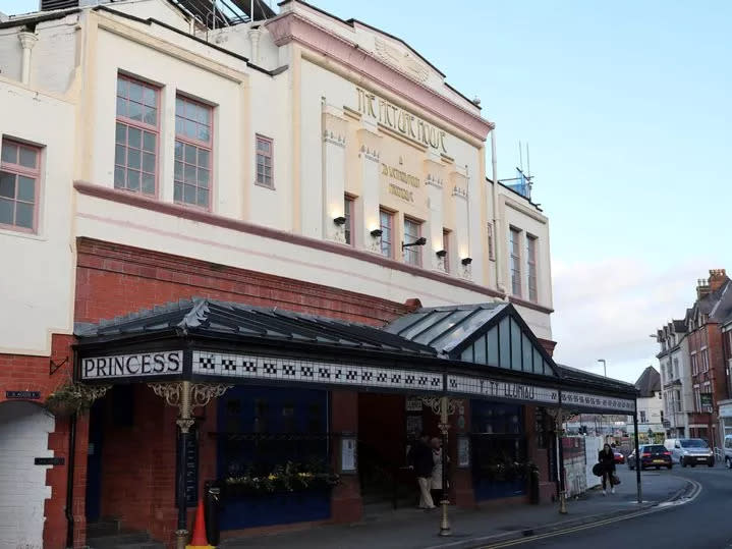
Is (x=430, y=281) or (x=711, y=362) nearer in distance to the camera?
(x=430, y=281)

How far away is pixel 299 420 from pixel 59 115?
23.6ft

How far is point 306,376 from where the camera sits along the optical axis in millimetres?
13912

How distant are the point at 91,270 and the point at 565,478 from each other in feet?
60.1

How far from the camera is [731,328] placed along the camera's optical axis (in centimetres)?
7350

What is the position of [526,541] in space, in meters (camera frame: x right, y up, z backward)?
(2.99, -4.95, -16.64)

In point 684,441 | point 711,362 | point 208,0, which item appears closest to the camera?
point 208,0

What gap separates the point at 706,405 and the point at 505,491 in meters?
61.0

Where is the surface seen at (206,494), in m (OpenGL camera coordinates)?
(-2.68, -3.69, -15.06)

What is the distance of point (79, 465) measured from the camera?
45.9 ft

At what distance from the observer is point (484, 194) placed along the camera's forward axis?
26182 millimetres

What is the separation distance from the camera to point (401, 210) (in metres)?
22.6

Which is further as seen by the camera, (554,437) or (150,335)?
(554,437)

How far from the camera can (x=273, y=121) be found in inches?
745

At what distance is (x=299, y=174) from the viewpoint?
63.1 ft

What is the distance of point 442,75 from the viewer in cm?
2500

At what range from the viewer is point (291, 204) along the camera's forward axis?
18.9m

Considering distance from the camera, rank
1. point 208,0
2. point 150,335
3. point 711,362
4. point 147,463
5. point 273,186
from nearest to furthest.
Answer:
point 150,335
point 147,463
point 273,186
point 208,0
point 711,362

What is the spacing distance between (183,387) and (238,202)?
6339 mm

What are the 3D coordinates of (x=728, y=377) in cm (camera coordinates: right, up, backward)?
(3052, -866, -7537)

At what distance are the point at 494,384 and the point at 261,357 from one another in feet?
23.7

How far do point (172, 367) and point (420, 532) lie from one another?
6.94 metres

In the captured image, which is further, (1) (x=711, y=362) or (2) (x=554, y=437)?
(1) (x=711, y=362)
